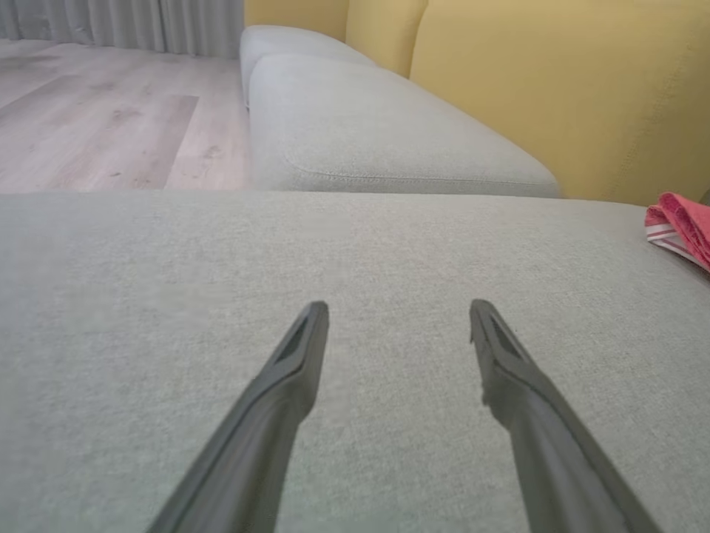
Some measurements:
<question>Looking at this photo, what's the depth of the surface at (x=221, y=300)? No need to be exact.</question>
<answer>22cm</answer>
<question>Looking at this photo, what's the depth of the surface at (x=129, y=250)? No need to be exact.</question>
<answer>26cm</answer>
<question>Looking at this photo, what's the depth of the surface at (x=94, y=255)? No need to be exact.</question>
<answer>25cm</answer>
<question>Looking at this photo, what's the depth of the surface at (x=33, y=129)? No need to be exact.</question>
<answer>143cm</answer>
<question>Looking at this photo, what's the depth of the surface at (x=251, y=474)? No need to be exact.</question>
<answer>6cm</answer>
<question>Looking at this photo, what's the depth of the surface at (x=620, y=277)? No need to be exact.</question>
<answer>29cm</answer>
